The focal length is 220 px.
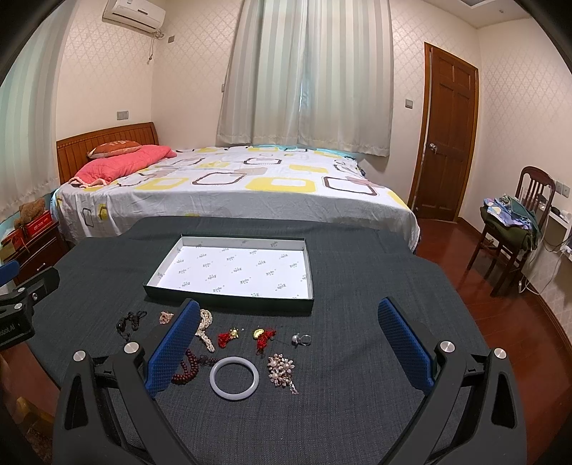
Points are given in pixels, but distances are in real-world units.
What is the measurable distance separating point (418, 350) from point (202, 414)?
0.281 m

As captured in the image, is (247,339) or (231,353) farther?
(247,339)

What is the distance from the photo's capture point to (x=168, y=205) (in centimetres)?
77.6

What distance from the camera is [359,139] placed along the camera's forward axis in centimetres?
185.6

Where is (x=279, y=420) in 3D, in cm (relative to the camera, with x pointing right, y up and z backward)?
(-1.2, -22.9, -20.9)

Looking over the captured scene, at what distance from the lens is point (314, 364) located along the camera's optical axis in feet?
0.945

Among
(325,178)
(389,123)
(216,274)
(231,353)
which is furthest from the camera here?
(389,123)

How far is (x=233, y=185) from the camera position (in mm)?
827

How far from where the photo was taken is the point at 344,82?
1.583m

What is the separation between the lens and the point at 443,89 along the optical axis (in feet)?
4.813

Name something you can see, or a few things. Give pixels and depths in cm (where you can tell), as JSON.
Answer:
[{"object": "ring", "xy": [301, 339]}, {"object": "white bangle", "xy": [233, 380]}, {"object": "pearl brooch", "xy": [282, 370], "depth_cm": 27.1}, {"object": "door", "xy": [446, 132], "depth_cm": 170.1}, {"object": "box", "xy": [229, 298], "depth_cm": 36.1}]

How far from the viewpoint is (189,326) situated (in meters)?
0.094

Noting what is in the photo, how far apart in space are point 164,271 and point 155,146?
63.55 inches

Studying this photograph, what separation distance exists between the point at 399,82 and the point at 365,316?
2.298 meters

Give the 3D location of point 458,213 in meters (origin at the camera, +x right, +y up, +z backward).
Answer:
(2.178, 0.340, -2.177)

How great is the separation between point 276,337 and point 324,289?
0.499 ft

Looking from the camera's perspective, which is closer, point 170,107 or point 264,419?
point 264,419

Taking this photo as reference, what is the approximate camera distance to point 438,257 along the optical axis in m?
1.530
